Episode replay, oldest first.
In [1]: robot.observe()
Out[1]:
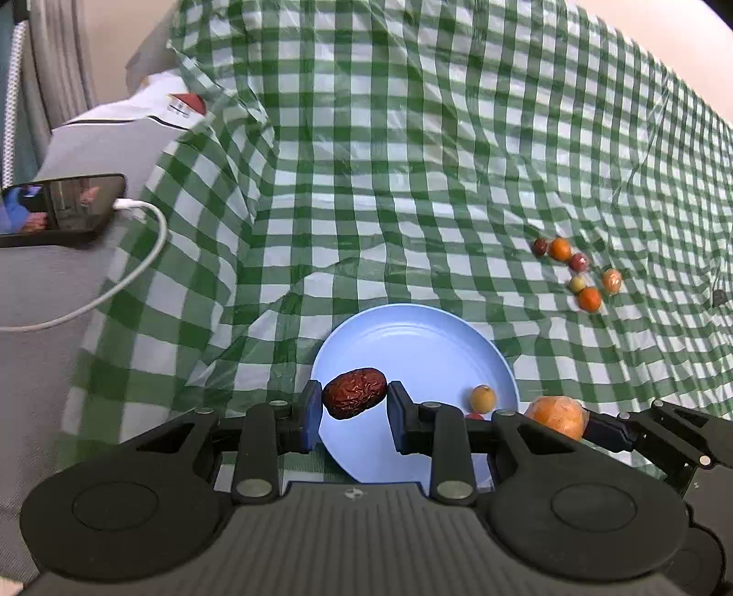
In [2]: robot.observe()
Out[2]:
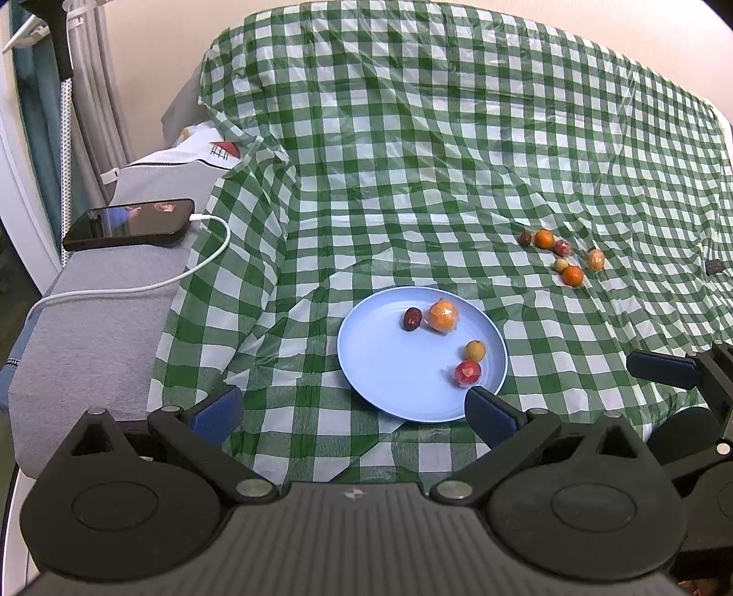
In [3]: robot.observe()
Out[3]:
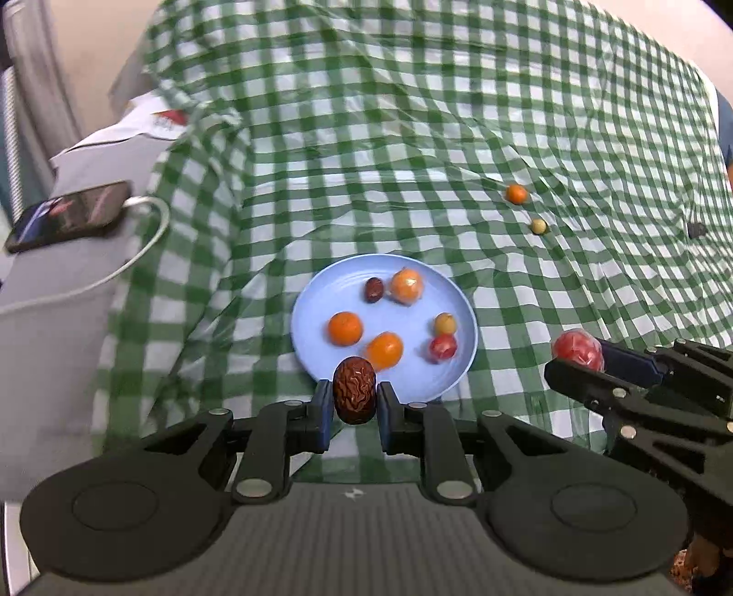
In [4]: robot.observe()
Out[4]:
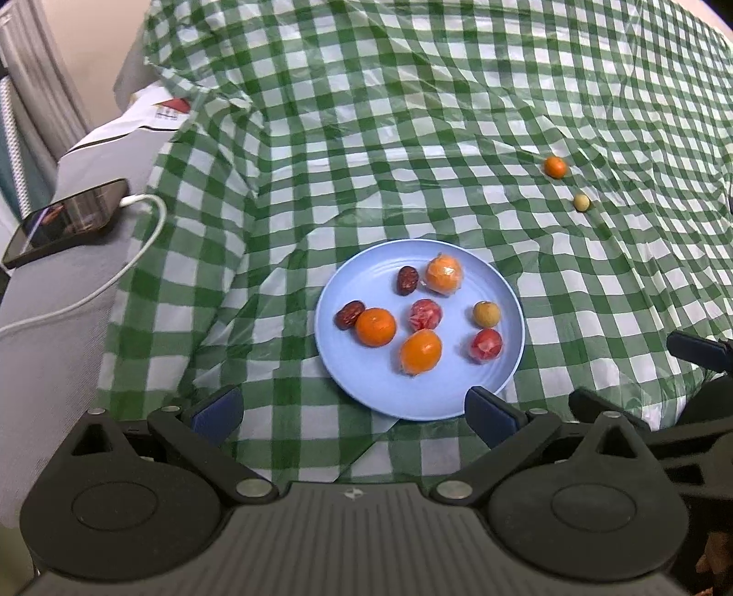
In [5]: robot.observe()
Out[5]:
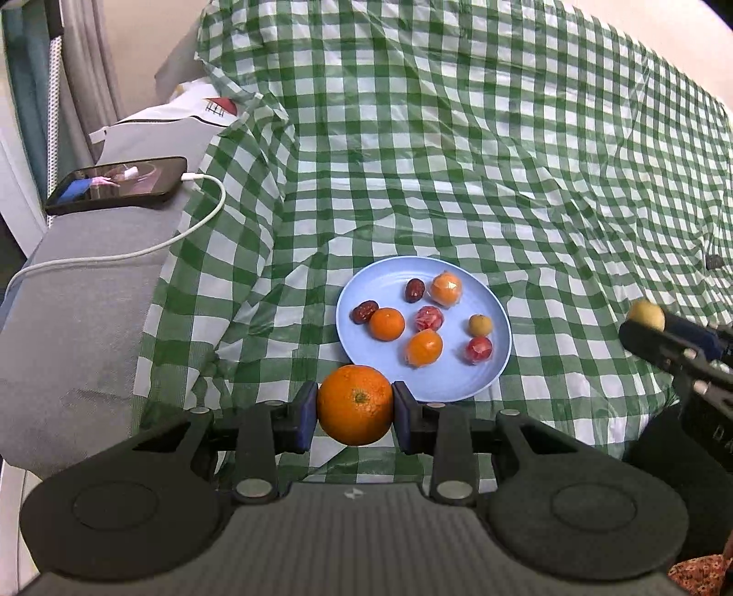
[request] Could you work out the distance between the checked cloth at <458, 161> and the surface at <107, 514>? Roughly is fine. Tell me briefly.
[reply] 68 cm or so.
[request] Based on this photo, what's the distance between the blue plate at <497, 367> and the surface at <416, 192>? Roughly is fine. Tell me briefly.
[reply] Straight line: 35 cm.
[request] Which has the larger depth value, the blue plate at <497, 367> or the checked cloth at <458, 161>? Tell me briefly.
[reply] The checked cloth.
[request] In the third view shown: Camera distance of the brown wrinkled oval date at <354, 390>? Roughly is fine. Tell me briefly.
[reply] Maybe 14 cm.
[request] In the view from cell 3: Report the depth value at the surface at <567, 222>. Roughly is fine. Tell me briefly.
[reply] Its depth is about 51 cm.
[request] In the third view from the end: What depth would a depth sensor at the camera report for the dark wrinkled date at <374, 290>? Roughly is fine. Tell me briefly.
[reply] 39 cm from the camera.
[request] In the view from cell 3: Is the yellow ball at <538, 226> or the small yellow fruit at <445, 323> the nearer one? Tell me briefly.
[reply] The small yellow fruit, I think.
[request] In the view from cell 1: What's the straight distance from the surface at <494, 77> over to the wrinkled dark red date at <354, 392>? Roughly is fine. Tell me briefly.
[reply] I'd say 61 cm.
